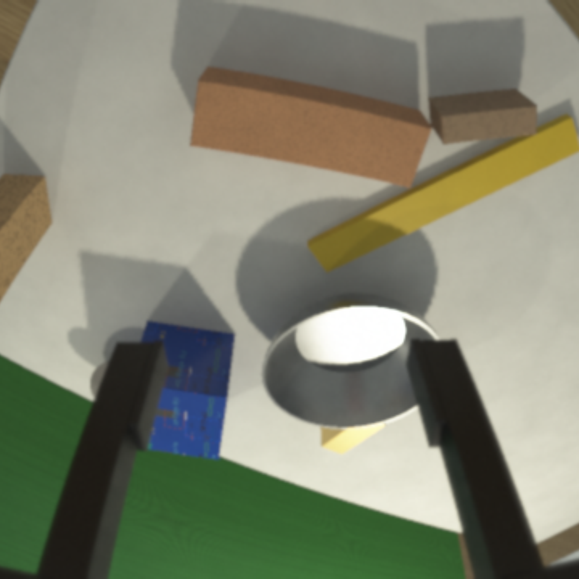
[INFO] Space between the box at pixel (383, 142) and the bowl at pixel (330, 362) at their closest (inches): 3.2 inches
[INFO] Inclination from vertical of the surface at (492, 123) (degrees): 90°
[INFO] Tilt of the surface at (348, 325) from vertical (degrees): 90°
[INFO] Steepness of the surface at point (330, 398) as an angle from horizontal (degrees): 58°
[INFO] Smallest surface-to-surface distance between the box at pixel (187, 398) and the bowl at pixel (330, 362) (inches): 0.9 inches
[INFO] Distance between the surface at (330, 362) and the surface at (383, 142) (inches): 8.2 inches
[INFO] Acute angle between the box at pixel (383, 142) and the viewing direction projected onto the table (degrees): 79°
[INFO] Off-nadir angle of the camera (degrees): 40°
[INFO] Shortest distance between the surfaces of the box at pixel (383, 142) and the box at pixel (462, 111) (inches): 0.2 inches
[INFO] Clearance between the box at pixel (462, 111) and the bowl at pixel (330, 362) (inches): 4.4 inches
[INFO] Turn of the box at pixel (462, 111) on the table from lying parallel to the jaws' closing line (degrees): 12°
